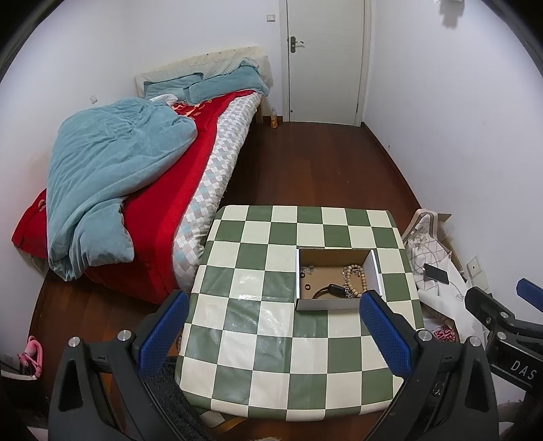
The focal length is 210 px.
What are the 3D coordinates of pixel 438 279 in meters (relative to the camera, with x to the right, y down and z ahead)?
(0.721, 0.214, 0.677)

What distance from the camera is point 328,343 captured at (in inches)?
14.97

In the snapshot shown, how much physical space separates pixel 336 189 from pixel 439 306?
3.299ft

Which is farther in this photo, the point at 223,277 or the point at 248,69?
the point at 248,69

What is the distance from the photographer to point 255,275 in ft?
1.622

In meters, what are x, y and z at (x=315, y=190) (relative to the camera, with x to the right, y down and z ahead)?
(0.286, -0.269, 1.373)

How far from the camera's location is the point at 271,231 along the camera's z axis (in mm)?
580

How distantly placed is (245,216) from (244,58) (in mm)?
1931

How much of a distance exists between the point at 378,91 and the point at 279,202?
5.150 ft

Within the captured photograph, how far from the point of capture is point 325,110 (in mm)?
2047

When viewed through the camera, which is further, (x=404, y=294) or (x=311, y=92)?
(x=311, y=92)

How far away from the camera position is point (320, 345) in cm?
37.9

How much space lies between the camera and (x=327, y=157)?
1658 mm

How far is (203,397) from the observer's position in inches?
11.91

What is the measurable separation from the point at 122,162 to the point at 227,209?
473 millimetres

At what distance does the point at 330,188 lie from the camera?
138.1 centimetres

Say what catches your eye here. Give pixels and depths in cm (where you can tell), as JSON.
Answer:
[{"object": "open cardboard box", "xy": [374, 272], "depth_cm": 41.5}, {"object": "wooden bead bracelet", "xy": [355, 276]}, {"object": "bed", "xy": [142, 190], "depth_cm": 63.9}, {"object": "green-and-white checkered table", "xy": [258, 325], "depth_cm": 41.3}, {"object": "closed door", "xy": [325, 61], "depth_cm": 157.0}, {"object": "black watch", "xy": [331, 291], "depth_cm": 44.6}]

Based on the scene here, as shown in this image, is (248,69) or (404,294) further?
(248,69)
